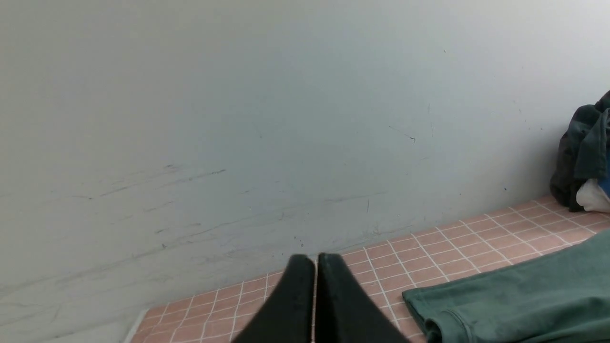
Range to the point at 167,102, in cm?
~69 centimeters

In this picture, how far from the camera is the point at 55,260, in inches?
~31 inches

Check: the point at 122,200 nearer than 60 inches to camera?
yes

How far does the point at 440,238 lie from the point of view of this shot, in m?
~0.77 meters

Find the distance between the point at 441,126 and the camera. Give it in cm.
~77 centimeters

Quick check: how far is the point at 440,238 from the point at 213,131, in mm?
~441 millimeters

